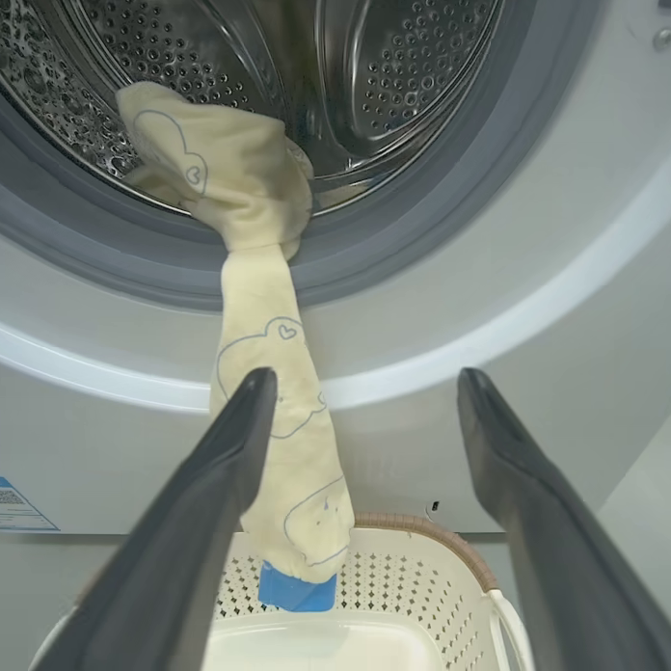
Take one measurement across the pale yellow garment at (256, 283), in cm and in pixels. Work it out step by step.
Actual size ≈ 30.8 cm
Endpoints: (200, 105), (344, 557)
Size in the image = √((344 - 200)² + (557 - 105)²) = 474 px
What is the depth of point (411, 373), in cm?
31.1
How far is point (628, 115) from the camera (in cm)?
21.3
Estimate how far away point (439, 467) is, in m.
0.377
